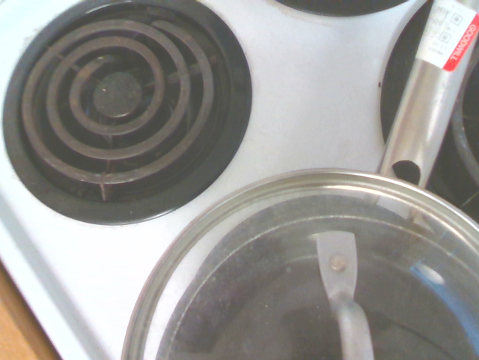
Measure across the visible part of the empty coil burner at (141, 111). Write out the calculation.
Real span ≈ 18.1 cm
Opposite edges: (4, 111), (249, 111)
Span in pixels = 249 - 4 = 245 px
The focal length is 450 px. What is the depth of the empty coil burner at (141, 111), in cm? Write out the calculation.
Depth = focal length × real span / span in pixels = 450 × 18.1 / 245 = 33.2 cm
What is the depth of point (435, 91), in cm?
22.3
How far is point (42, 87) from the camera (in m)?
0.340
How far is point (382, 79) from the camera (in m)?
0.326
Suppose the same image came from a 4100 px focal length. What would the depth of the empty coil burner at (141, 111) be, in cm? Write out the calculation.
Depth = focal length × real span / span in pixels = 4100 × 18.1 / 245 = 302.9 cm
